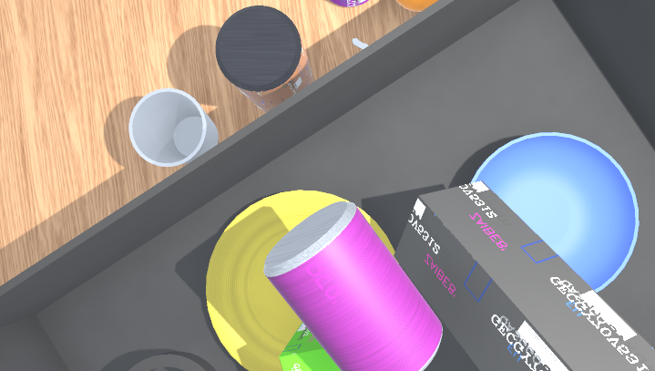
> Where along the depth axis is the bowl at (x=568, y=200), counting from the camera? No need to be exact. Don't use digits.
Twenty inches.
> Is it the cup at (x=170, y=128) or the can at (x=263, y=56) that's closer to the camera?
The can.
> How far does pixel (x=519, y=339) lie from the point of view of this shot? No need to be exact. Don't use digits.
Thirteen inches.
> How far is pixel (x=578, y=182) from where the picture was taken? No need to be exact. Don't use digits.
Nineteen inches.
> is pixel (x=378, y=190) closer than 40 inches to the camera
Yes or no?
Yes.
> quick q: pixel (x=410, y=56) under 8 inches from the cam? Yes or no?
No.
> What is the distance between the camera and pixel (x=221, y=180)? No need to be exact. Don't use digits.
Eighteen inches.
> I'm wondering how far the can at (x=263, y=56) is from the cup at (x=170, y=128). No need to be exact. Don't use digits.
Six inches.
